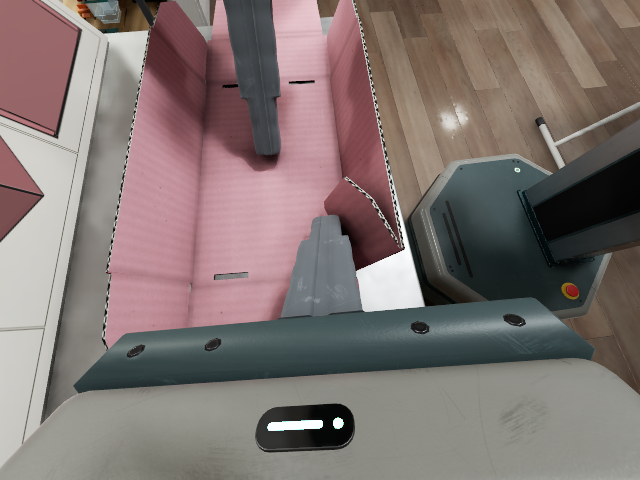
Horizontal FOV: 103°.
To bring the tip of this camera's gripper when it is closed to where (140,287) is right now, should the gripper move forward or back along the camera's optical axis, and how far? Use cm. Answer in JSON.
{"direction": "back", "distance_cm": 4.2}

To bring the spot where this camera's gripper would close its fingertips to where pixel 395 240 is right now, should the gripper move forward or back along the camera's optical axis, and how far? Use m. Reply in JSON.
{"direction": "back", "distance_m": 0.048}

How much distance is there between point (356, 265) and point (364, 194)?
0.06m

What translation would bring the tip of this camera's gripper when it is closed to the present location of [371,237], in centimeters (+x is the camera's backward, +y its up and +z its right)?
(3.1, -0.7, 3.0)

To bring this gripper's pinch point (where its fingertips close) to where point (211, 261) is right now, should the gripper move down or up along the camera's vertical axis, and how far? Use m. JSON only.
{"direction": "down", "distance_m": 0.026}

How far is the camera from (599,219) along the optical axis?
2.017ft

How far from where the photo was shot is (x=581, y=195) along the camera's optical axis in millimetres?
647

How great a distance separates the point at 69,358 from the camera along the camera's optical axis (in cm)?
19.0

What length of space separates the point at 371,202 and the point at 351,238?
4.1cm

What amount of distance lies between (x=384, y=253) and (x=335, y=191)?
6.1 centimetres

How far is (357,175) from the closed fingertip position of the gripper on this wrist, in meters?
0.05

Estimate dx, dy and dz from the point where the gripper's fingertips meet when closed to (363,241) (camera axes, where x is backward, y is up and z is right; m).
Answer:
(0.022, -0.010, 0.026)

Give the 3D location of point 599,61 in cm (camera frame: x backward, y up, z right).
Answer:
(-137.8, 96.3, 150.9)

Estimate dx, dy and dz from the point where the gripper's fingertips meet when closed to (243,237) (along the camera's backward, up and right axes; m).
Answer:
(-0.010, -0.006, -0.071)

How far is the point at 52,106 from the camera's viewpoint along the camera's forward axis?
0.23 m

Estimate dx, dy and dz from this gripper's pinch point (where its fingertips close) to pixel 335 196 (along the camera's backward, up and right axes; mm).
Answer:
(11, 25, 6)

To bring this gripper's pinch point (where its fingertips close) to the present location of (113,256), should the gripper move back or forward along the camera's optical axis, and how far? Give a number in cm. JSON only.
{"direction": "back", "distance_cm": 5.4}

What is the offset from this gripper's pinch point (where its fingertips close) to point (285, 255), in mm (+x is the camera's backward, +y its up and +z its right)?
(-6, -22, -35)

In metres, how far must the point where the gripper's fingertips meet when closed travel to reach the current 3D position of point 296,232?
0.03

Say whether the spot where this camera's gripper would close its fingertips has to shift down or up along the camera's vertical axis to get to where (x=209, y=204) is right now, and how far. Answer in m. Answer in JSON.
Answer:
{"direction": "up", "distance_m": 0.023}
